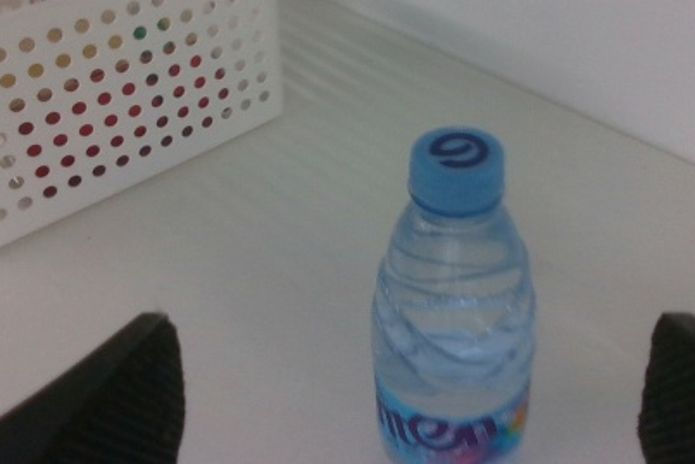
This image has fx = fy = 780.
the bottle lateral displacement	right 2.0 centimeters
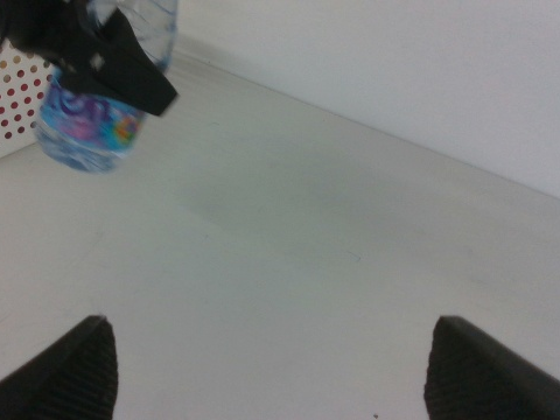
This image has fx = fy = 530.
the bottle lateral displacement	left 11.2 centimeters
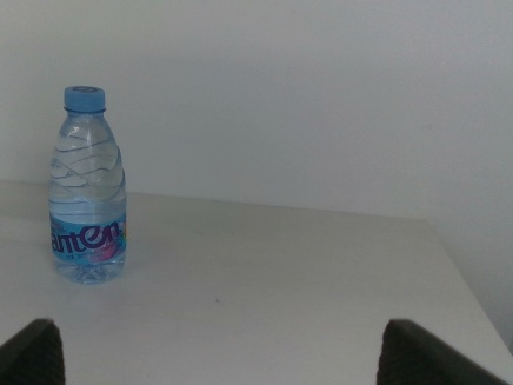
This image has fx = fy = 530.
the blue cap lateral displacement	left 10.0 centimeters
